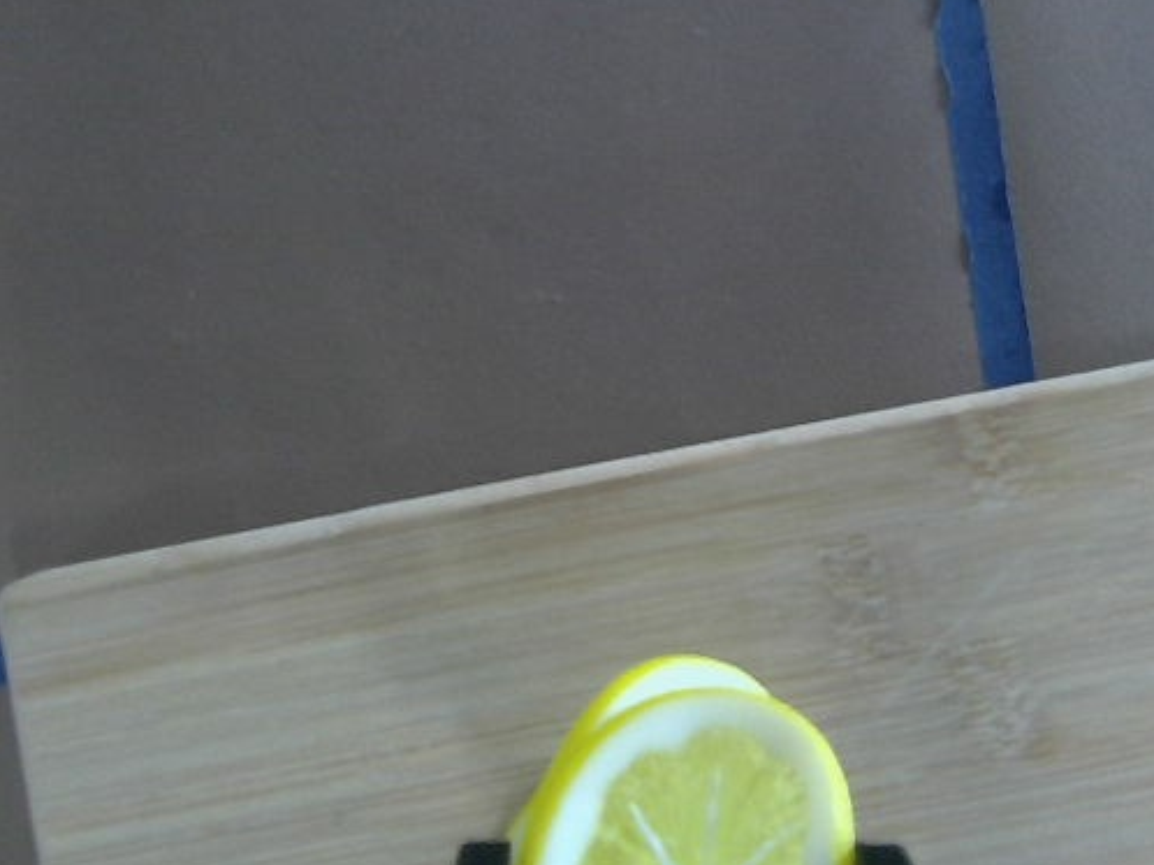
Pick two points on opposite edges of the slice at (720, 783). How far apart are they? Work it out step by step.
Physical size ~ 4.2 cm
Opposite edges: (545, 783), (844, 783)
Size in the image = 844 - 545 = 299 px
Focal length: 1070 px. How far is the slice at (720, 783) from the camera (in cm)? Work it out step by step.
Distance = focal length * physical size / size in the image = 1070 * 4.2 / 299 = 15.0 cm
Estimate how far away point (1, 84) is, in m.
0.218
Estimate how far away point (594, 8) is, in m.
0.217
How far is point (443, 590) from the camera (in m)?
0.199
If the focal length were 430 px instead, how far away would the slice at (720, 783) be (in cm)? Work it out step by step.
Distance = focal length * physical size / size in the image = 430 * 4.2 / 299 = 6.0 cm
